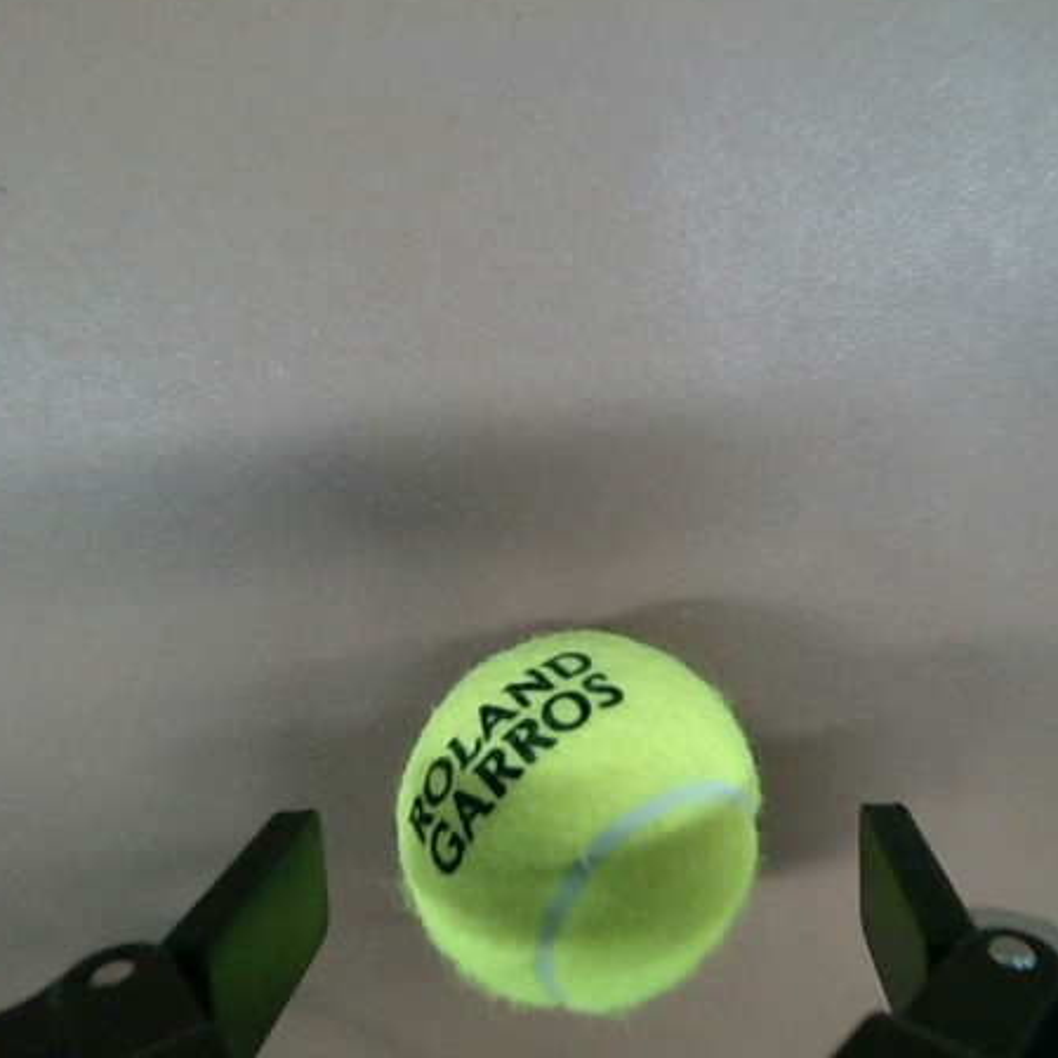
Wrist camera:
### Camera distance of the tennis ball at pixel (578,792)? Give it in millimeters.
143 millimeters

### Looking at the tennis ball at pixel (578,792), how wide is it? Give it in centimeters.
6.1 centimeters

